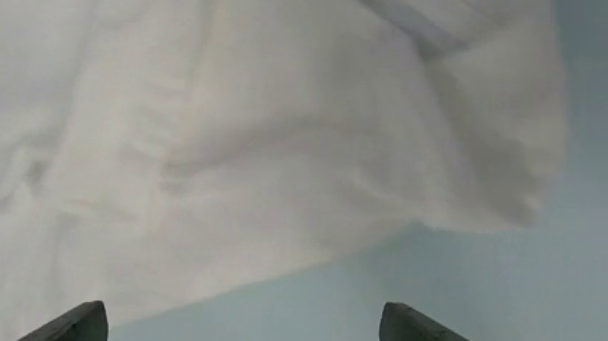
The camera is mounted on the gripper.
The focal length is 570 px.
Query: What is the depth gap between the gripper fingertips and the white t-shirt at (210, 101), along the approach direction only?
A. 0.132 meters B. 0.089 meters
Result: A. 0.132 meters
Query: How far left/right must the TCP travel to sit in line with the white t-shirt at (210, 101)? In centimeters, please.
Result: left 1.5 centimeters
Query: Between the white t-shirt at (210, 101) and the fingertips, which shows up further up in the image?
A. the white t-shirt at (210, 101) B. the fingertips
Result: A. the white t-shirt at (210, 101)
